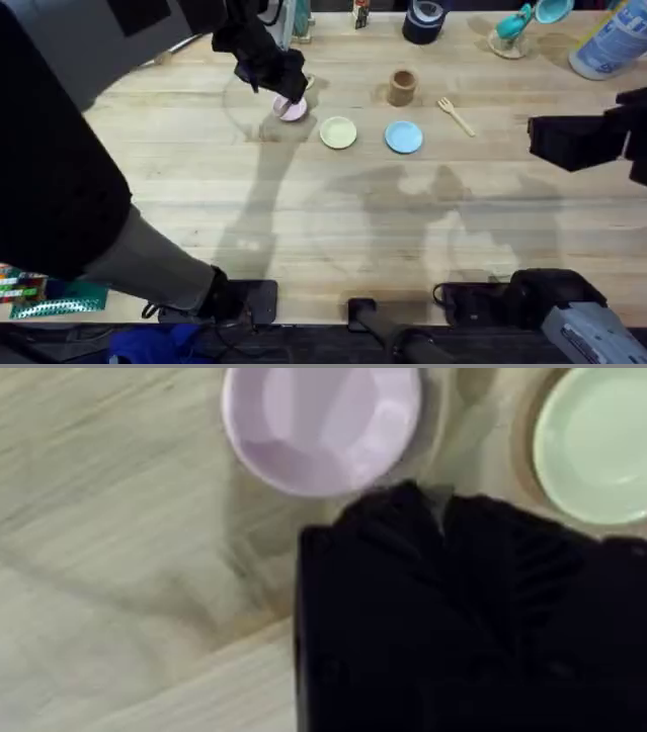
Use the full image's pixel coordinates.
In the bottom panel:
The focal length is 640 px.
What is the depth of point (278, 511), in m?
0.28
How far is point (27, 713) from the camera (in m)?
0.29
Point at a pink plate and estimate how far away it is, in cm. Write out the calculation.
Pixel: (322, 397)
Edge pixels: (222, 398), (422, 398)
Apparent size = 422 - 222 = 200 px
Physical size ≈ 8.0 cm
Distance from the camera = focal length * physical size / apparent size = 640 * 8.0 / 200 = 25.6 cm
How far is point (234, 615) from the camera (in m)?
0.29
